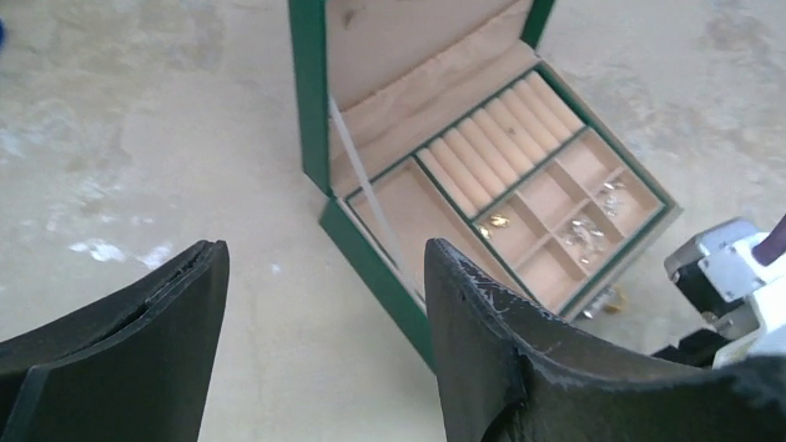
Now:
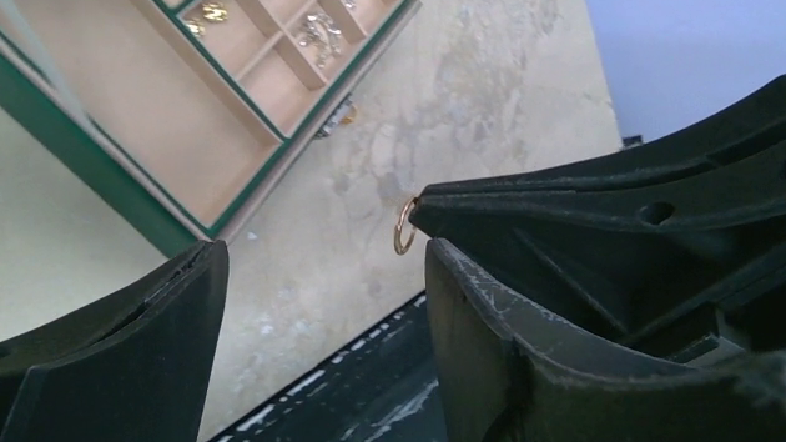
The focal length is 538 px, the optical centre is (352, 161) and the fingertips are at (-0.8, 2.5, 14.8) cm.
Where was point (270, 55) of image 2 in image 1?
[540, 251]
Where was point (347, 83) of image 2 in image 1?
[606, 275]
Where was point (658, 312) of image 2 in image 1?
out of view
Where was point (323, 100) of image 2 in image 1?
[585, 288]
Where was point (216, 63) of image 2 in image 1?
[499, 256]
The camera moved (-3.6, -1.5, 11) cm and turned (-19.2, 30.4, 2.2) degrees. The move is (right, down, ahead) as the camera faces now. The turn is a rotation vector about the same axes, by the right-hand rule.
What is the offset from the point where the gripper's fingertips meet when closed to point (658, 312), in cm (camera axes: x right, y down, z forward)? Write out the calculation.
In image 1: out of view, so can't triangulate
Estimated depth ≈ 15.8 cm
Right of the camera = (x − centre x) × depth / focal length = (658 − 352) × 15.8 / 538 = 9.0 cm
Down from the camera = (y − centre y) × depth / focal length = (312 − 161) × 15.8 / 538 = 4.4 cm
Offset = (right, down, depth) − fingertips = (9.0, 4.4, 15.8) − (-0.8, 2.5, 14.8) = (9.8, 1.9, 1.0) cm
Would closing now pinch that exact spot? no
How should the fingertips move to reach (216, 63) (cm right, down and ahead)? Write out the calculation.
In image 1: (499, 256)
Lens distortion: small
Without the rotation = (499, 256) rotated by (19.2, -30.4, -2.2) degrees = (204, 70)
Disparity in x = 204 − 216 = -12 px
Pixels from centre = 204 − 352 = -148 px
Depth = (focal length × move right − pixels from centre × move ahead) / disparity = (538 × (-3.6) − (-148) × 11) / (-12) = (-1936.8 − (-1628)) / (-12) = -308.8 / (-12) = 25.7 cm
Right of the camera = (x − centre x) × depth / focal length = (216 − 352) × 25.7 / 538 = -6.5 cm
Down from the camera = (y − centre y) × depth / focal length = (63 − 161) × 25.7 / 538 = -4.7 cm
Offset = (right, down, depth) − fingertips = (-6.5, -4.7, 25.7) − (-0.8, 2.5, 14.8) = (-5.7, -7.2, 10.9) cm
Would closing now pinch that exact spot? no
